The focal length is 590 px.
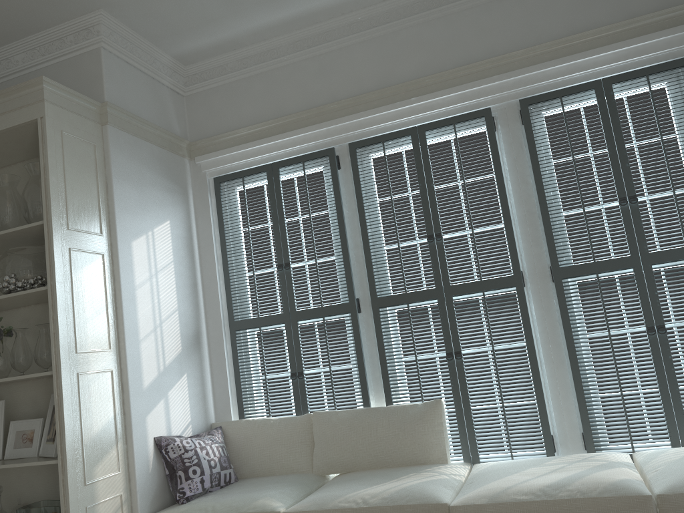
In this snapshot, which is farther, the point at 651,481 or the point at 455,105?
the point at 455,105

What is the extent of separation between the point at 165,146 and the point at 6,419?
183 cm

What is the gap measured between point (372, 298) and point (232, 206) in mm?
1177

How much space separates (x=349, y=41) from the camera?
12.2 feet

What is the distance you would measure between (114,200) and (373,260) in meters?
1.51

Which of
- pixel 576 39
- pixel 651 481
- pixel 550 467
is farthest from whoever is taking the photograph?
pixel 576 39

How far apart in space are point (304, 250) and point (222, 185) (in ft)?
2.46

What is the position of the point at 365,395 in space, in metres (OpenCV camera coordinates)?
(0.14, 0.81, 3.43)

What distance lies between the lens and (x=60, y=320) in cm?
277

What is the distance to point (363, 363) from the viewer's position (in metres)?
3.46

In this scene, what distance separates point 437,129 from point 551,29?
825 mm

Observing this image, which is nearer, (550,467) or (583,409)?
(550,467)

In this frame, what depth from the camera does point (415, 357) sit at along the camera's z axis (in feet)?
11.4

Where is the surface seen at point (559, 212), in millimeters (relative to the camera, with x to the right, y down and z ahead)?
(1166, -235, 3176)

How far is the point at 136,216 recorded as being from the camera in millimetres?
3379

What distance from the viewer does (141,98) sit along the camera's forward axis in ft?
11.9

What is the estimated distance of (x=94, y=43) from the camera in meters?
3.34

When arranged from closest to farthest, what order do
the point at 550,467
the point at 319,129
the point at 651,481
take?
the point at 651,481
the point at 550,467
the point at 319,129

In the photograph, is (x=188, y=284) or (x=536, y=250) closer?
(x=536, y=250)

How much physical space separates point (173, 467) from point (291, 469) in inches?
25.8

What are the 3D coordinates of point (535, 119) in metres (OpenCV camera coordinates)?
(1.07, -0.76, 3.27)

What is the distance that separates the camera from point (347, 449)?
10.7 ft

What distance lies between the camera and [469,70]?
11.2 feet
